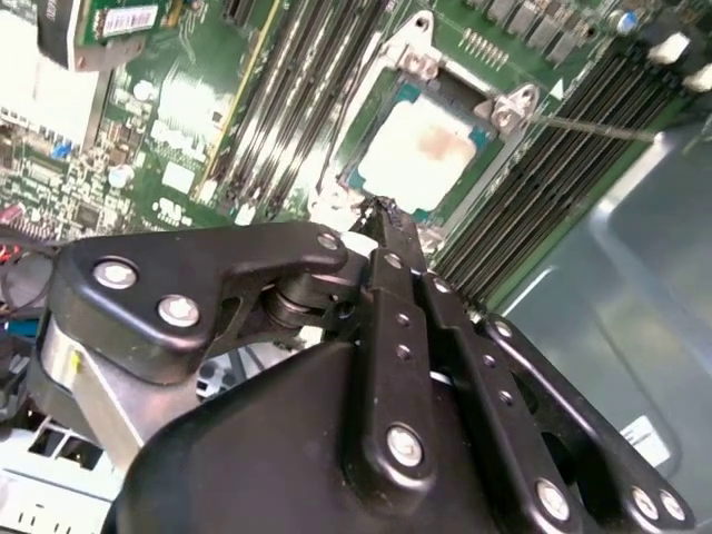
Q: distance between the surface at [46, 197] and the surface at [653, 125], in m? My estimate is 0.296m.
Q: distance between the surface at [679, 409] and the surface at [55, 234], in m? My estimate is 0.292m.
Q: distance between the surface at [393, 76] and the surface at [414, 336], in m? My estimate is 0.138m.
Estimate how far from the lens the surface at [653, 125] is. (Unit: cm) Maybe 19.5cm.
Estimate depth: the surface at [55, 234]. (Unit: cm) Looks like 23.7cm.
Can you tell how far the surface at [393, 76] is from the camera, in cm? 18.9cm from the camera.
